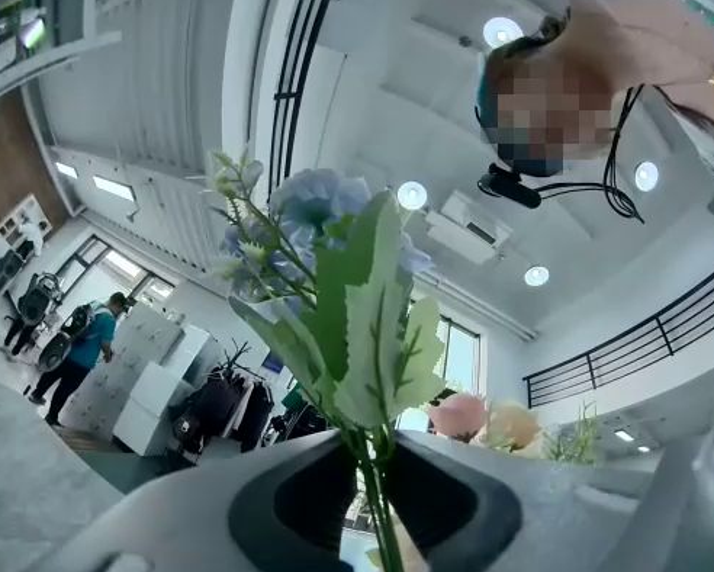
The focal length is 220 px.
As seen in the photo, which lies farther from the camera: point column 454, row 257 or point column 530, row 227?

Point column 454, row 257.

Compute the depth of point column 185, row 295 in camera coordinates.

Approx. 3.07 m.

what is distance of point column 491, row 298 to the camera

Approx. 4.99 m.

distance camera point column 440, row 289

Approx. 4.61 m.

Point column 462, row 330 — depth?

Approx. 4.71 m.

I'd like the distance from the camera to point column 176, row 333.

Approx. 2.32 m.

